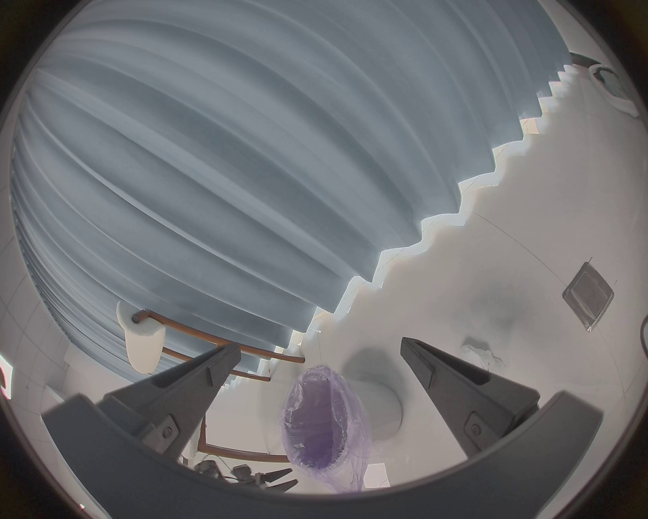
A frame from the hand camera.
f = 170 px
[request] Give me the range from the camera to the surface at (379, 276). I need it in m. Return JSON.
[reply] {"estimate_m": 0.682}
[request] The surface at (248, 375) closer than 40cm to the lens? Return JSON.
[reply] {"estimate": false}
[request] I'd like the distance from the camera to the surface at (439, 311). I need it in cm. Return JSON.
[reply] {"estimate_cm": 42.7}
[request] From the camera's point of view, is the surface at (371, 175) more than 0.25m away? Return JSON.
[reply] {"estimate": true}
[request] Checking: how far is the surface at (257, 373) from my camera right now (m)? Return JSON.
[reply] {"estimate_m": 1.017}
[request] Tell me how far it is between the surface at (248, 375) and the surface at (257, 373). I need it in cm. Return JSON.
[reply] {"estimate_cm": 21.0}
